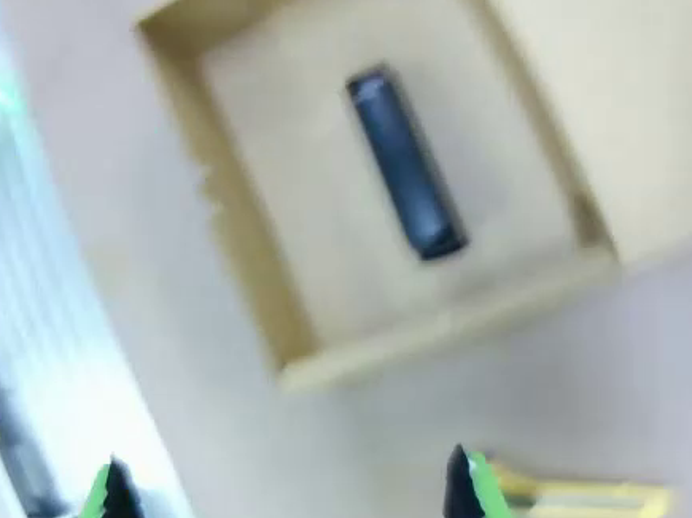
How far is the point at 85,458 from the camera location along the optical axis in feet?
1.932

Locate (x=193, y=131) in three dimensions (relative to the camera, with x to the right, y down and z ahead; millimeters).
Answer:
(-89, -77, 330)

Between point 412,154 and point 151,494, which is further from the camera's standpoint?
point 151,494

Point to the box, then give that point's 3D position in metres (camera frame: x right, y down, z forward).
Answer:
[250, 270], at (-0.054, 0.007, 0.326)

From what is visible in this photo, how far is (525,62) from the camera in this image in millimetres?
256

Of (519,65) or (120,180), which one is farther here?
(120,180)

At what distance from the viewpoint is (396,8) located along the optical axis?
1.157 feet

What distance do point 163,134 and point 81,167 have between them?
0.254 ft

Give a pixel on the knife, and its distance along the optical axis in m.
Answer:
(584, 501), 0.325 m

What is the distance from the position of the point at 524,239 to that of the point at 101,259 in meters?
0.303

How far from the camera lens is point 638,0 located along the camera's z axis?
0.252 meters

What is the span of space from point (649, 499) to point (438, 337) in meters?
0.200

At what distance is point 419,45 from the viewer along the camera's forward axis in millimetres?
351

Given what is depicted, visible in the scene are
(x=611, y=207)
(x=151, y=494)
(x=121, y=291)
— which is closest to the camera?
(x=611, y=207)

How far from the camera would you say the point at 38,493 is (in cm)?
59.2

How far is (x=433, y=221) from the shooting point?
30.3cm

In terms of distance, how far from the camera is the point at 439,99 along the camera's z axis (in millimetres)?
350

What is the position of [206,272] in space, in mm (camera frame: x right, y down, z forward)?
(-97, 9, 391)

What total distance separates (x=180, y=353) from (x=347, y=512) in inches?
6.46
